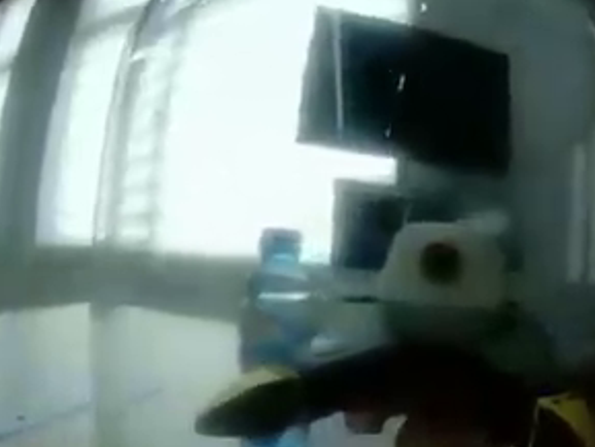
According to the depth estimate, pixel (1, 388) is 44.1 cm from the camera.
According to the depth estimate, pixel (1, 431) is 32.7 cm from the camera.
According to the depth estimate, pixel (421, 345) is 21.8 cm from the camera.
